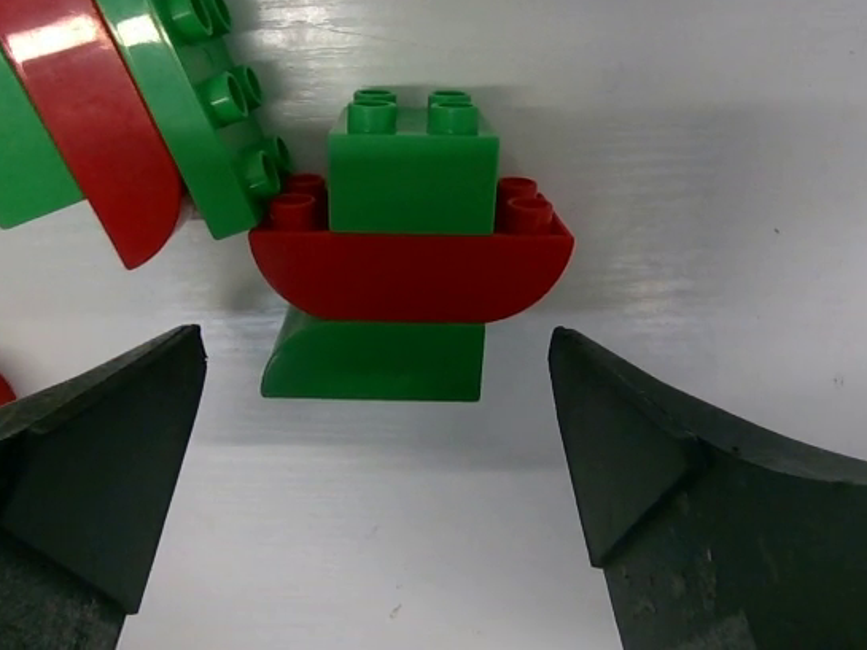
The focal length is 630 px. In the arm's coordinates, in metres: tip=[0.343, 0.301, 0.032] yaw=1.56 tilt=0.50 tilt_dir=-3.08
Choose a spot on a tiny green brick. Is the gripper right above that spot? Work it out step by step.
Tiny green brick: pixel (323, 359)
Going straight down, the gripper lands at: (374, 344)
Error right in the picture ≈ -0.009 m
Error up in the picture ≈ 0.006 m (as if seen from straight overhead; perspective puts the point's pixel below the landing spot)
Picture right, in the arm's axes = (cos(yaw), sin(yaw)) = (cos(1.56), sin(1.56)) = (0.011, 1.000)
Picture up, in the arm's axes = (-sin(yaw), cos(yaw)) = (-1.000, 0.011)
Move = error right · picture right + error up · picture up = -0.009 · (0.011, 1.000) + 0.006 · (-1.000, 0.011) = (-0.006, -0.009) m
Target = tip + move = (0.343, 0.301) + (-0.006, -0.009) = (0.337, 0.292) m
Length of the move = √((-0.006)² + (-0.009)²) = 0.011 m
Lined up (within 0.02 m)? 0.011 < 0.02, so yes
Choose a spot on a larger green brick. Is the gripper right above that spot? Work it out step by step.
Larger green brick: pixel (411, 169)
Going straight down, the gripper lands at: (374, 344)
Error right in the picture ≈ 0.009 m
Error up in the picture ≈ 0.047 m
Picture right, in the arm's axes = (cos(yaw), sin(yaw)) = (cos(1.56), sin(1.56)) = (0.011, 1.000)
Picture up, in the arm's axes = (-sin(yaw), cos(yaw)) = (-1.000, 0.011)
Move = error right · picture right + error up · picture up = 0.009 · (0.011, 1.000) + 0.047 · (-1.000, 0.011) = (-0.047, 0.010) m
Target = tip + move = (0.343, 0.301) + (-0.047, 0.010) = (0.296, 0.311) m
Length of the move = √((-0.047)² + 0.010²) = 0.048 m
Lined up (within 0.02 m)? 0.048 ≥ 0.02, so no
